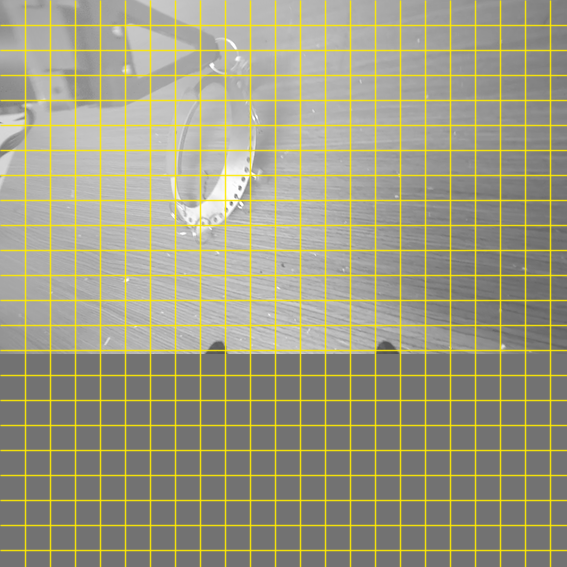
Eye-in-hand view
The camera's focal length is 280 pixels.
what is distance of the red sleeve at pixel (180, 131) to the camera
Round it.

Looks like 27 cm.

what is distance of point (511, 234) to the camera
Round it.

Close to 15 cm.

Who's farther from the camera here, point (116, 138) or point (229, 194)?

I'd go with point (116, 138).

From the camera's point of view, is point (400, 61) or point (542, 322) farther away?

That would be point (400, 61).

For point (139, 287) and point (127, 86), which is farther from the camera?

Farther: point (139, 287)

